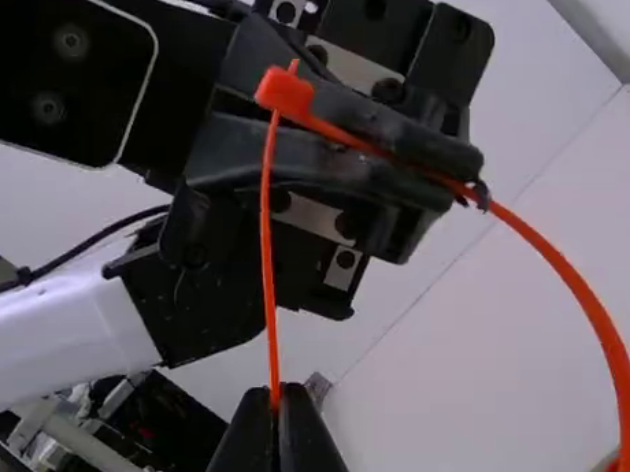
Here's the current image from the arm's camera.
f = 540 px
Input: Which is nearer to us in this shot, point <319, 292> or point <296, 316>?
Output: Point <319, 292> is closest.
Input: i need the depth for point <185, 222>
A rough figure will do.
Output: Maybe 15 cm.
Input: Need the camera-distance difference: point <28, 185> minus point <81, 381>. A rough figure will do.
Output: I'd say 45 cm.
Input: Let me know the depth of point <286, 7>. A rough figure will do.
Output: Around 16 cm.
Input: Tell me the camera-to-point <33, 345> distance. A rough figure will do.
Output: I'd say 24 cm.
